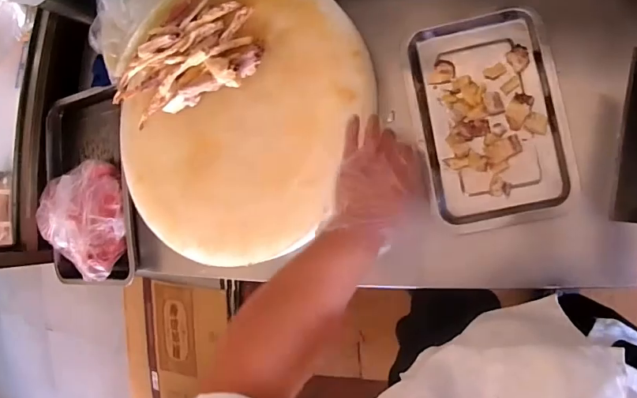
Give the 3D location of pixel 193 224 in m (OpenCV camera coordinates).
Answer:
(-0.209, 0.040, 0.785)

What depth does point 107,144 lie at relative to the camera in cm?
94.7

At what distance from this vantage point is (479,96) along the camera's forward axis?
636mm

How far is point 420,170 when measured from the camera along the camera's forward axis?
27.46 inches

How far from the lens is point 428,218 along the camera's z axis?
2.356 feet

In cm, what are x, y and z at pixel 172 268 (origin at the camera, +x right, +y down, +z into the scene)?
(-29.3, 13.3, 92.2)

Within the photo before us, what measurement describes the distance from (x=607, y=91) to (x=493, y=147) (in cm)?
22.5

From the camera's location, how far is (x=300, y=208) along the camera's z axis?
691 millimetres

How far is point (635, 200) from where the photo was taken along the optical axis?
45.6cm

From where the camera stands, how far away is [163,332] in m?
1.938

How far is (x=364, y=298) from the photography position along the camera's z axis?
1.598 metres

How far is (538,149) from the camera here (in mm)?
618

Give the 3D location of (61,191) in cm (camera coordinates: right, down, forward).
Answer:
(-52.0, -1.3, 86.7)
